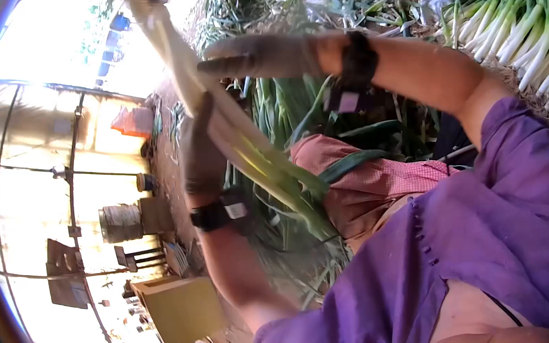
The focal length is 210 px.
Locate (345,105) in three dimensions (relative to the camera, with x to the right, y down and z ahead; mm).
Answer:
(82, -78, 232)

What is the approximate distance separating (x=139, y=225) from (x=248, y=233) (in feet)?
9.05

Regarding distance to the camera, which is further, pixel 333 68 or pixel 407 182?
pixel 407 182

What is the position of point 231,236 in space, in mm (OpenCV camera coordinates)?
(-63, 94, 293)

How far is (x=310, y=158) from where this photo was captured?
1.693 feet

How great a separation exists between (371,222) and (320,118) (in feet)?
1.23

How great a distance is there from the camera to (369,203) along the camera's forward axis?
468 mm

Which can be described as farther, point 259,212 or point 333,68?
point 259,212

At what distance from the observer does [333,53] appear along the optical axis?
19.2cm

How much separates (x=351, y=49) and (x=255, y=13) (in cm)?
202.3

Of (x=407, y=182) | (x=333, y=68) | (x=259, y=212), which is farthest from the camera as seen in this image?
(x=259, y=212)

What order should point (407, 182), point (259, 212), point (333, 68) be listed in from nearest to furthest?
point (333, 68)
point (407, 182)
point (259, 212)

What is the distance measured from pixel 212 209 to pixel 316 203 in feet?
0.97

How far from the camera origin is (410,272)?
0.18 meters

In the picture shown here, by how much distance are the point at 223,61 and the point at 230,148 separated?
139 millimetres

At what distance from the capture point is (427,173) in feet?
1.34

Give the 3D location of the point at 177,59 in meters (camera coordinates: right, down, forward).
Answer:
(-0.120, -0.130, 0.210)

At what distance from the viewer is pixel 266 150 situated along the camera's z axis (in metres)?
0.34

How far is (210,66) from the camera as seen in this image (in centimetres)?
20.4

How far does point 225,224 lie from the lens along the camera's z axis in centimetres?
29.1

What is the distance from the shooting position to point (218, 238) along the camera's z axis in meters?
0.29

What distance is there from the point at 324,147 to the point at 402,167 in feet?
0.69
